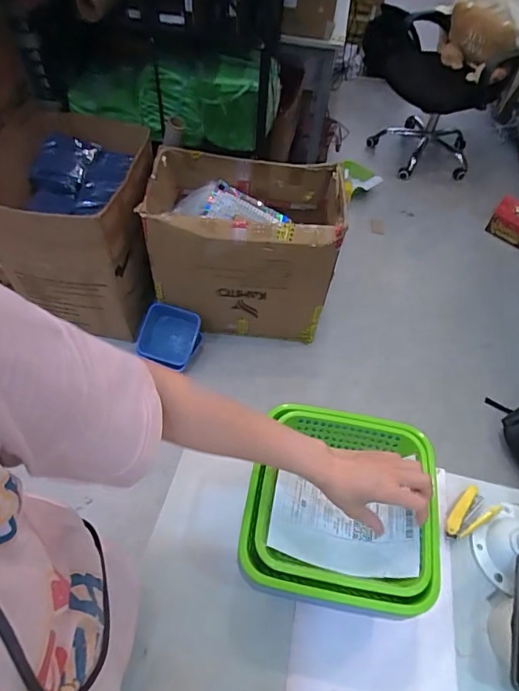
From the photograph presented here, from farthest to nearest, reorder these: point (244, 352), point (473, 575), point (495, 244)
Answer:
point (495, 244)
point (244, 352)
point (473, 575)

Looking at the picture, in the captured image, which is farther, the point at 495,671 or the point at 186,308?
the point at 186,308

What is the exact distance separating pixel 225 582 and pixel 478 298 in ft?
5.724

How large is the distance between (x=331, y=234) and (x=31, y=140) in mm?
1072

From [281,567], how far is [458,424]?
130.5 centimetres

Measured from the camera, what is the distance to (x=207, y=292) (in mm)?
1548

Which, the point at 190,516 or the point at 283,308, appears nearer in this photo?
the point at 190,516

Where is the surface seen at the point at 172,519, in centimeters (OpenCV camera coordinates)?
(-12.4, 25.1, 63.9)

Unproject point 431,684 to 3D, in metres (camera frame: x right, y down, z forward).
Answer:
(0.209, 0.413, 0.534)

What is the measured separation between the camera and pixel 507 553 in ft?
1.995

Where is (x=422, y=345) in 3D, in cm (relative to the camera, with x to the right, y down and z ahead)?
(64.7, -0.1, 176.7)

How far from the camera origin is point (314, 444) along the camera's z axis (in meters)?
0.491

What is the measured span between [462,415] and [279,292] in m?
0.800

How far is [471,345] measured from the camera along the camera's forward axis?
1.774 m

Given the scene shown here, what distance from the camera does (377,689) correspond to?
0.525m

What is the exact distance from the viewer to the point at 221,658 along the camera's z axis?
1.759 ft

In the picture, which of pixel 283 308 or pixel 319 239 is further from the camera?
pixel 283 308

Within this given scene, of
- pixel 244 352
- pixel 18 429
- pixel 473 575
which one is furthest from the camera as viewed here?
pixel 244 352

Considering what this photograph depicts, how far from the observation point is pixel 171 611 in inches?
21.83

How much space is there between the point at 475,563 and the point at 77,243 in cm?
124.9

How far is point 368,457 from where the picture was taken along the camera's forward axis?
509mm

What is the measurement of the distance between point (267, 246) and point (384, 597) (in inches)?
41.63

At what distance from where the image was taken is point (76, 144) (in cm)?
156.2
